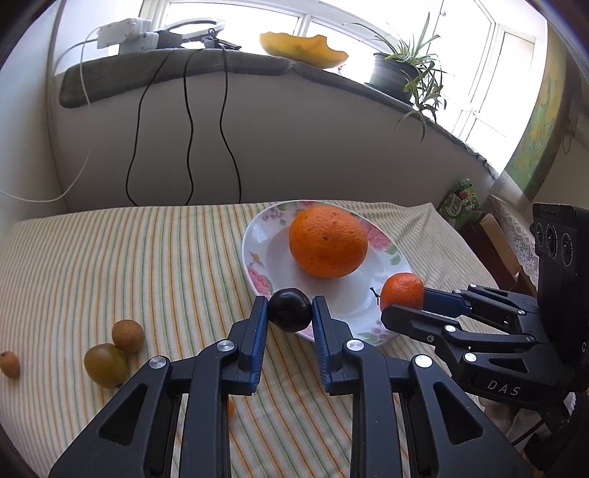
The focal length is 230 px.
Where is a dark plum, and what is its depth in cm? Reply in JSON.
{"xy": [290, 310], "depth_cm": 10.8}
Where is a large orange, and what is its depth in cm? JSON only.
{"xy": [328, 241], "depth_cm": 18.1}
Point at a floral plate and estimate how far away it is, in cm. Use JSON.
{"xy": [258, 235], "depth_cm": 20.7}
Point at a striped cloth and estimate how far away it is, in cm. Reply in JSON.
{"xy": [129, 257], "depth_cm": 17.7}
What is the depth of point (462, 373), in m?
0.069
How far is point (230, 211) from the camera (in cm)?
26.2
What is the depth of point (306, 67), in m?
0.303
